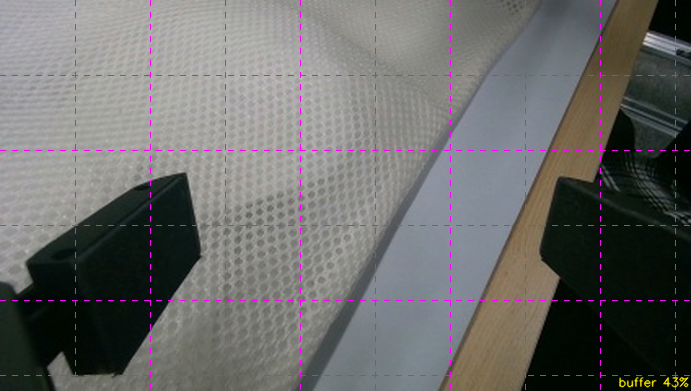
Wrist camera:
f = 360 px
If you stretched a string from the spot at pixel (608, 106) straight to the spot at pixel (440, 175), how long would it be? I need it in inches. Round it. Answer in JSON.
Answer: {"value_in": 6}
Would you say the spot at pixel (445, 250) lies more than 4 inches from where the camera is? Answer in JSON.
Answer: {"value": true}
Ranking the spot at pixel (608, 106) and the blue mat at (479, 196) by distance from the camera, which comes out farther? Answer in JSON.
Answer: {"value": "spot at pixel (608, 106)"}
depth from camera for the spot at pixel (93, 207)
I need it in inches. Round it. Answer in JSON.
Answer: {"value_in": 5}
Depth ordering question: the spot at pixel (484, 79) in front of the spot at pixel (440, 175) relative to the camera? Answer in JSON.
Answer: {"value": false}
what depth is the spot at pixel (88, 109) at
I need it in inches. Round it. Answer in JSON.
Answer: {"value_in": 6}
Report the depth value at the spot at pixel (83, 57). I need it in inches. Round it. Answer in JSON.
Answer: {"value_in": 6}
